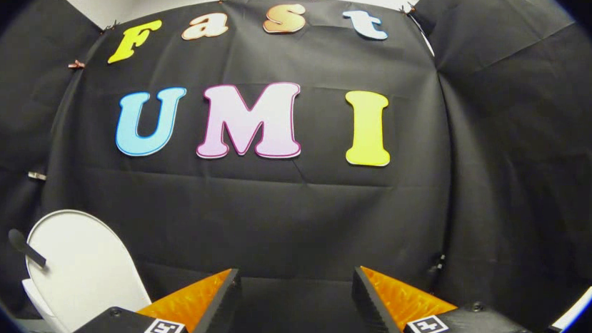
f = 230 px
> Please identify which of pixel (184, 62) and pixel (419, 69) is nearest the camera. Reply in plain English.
Pixel (184, 62) is nearer the lens.
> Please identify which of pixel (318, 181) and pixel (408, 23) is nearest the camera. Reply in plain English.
Pixel (318, 181) is nearer the lens.
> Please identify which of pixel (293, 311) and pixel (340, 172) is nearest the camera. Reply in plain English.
Pixel (293, 311) is nearer the lens.
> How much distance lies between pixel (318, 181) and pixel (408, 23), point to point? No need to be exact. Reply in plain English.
approx 135 cm
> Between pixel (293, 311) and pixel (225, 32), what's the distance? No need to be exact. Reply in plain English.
Around 135 cm.
